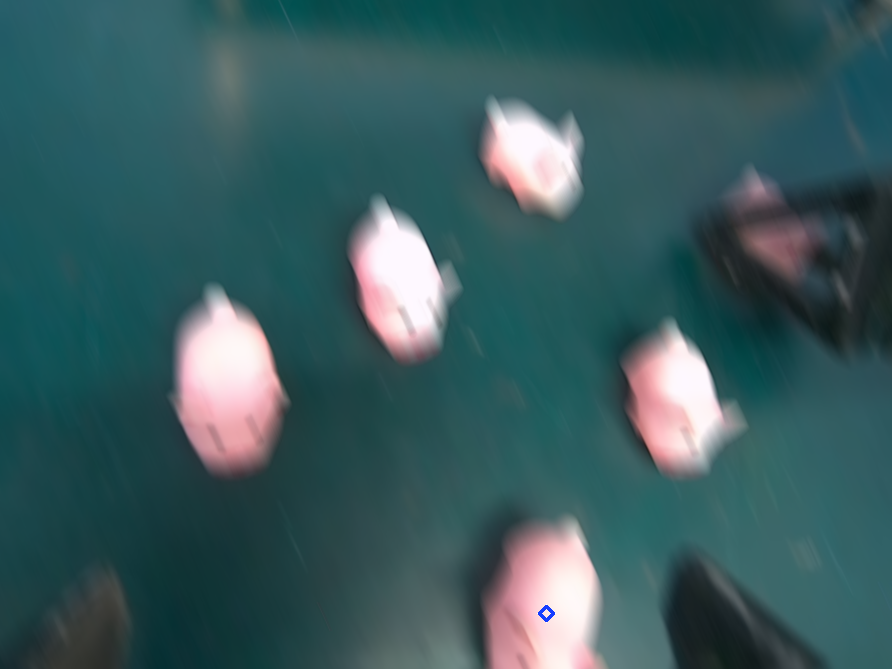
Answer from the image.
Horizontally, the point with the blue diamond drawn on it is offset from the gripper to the right.
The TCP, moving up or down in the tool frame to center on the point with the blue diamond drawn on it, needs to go 7 cm down.
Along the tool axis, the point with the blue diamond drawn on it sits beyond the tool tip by 4 cm.
